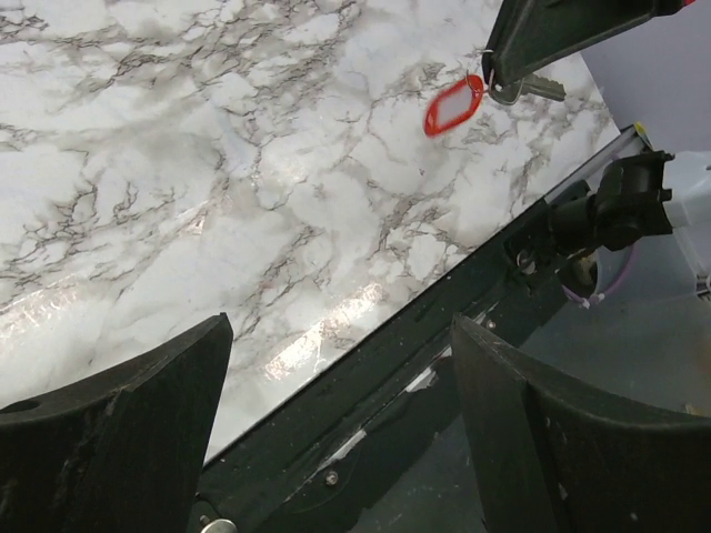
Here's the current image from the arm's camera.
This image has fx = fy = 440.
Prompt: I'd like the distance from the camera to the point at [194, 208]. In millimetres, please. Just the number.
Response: 363

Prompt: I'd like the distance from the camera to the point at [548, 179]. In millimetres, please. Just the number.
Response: 592

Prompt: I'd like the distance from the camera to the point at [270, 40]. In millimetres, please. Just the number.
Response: 423

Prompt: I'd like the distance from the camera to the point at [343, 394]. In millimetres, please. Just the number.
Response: 400

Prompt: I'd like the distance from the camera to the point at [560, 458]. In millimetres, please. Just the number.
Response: 71

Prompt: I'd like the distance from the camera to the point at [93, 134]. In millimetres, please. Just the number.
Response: 335

